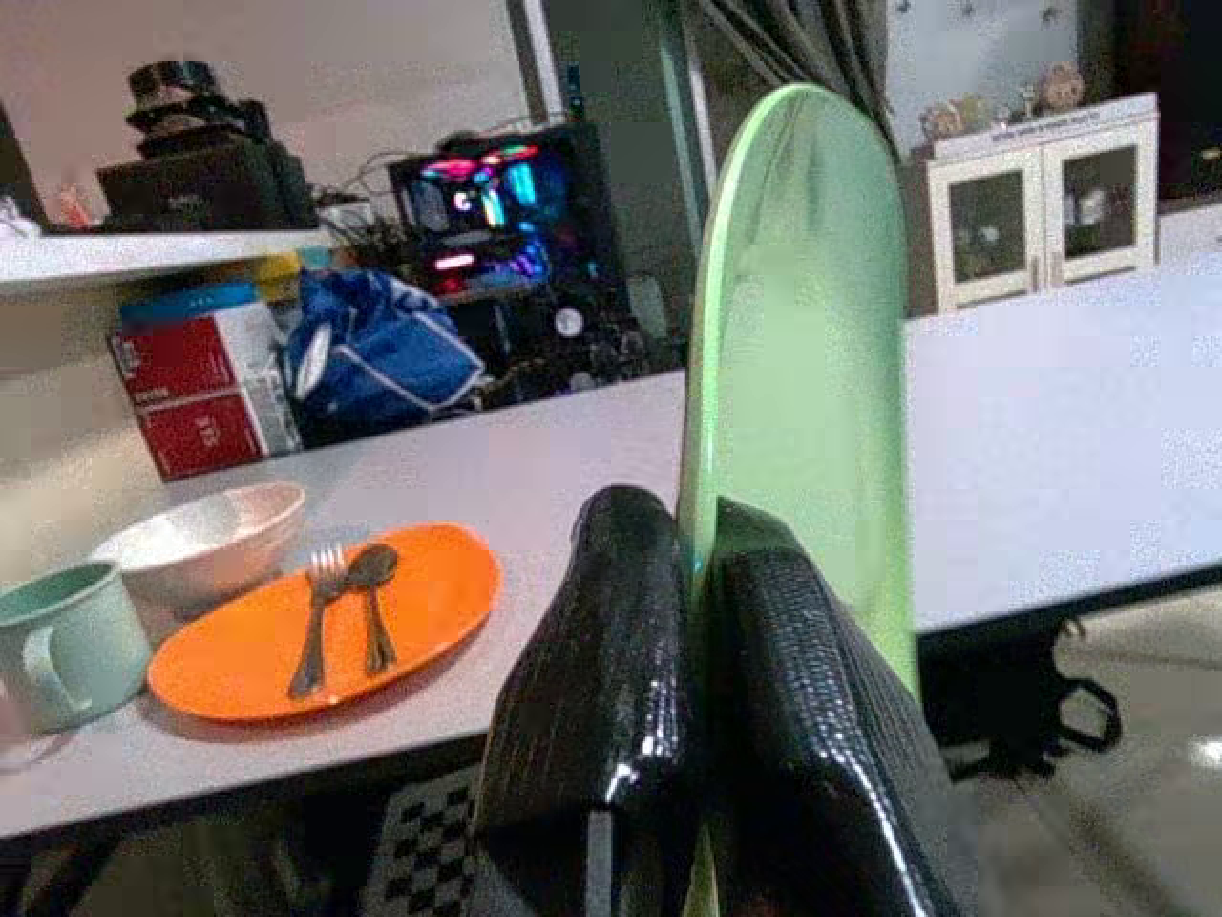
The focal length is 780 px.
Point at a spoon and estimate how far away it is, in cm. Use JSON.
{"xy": [375, 566], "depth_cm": 56.2}
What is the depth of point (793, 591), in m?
0.07
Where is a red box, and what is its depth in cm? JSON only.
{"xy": [189, 411], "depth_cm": 103.5}
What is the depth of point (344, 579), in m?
0.56
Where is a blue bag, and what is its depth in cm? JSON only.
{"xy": [373, 354], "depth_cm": 110.3}
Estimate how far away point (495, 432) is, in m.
0.90
